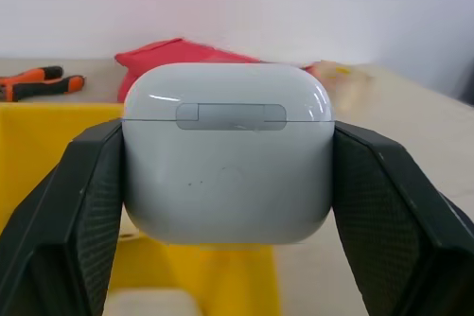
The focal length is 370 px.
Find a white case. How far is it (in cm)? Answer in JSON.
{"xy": [228, 153], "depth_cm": 8.5}
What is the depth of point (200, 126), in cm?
8.5
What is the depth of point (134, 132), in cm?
8.8
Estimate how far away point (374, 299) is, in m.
0.070
